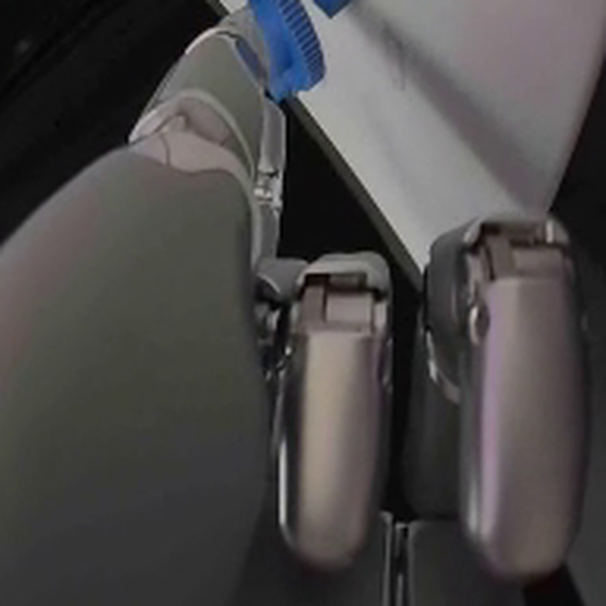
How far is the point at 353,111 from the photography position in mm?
206

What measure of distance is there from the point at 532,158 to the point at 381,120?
8.6 cm

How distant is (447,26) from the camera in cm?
10.7

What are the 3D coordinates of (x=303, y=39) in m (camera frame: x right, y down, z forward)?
(0.004, -0.096, 0.186)

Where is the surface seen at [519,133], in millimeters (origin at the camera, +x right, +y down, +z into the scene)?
(60, -33, 108)

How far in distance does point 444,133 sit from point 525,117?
0.147 ft

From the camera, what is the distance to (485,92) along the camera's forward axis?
11.1 centimetres

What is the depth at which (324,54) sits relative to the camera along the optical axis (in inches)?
7.68

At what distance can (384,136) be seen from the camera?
19.2 cm

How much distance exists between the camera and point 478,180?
0.14 metres

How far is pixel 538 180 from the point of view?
0.11 m

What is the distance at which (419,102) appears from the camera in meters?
0.15

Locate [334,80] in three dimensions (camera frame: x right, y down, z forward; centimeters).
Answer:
(1.9, -8.6, 20.5)

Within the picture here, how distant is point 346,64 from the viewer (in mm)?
181
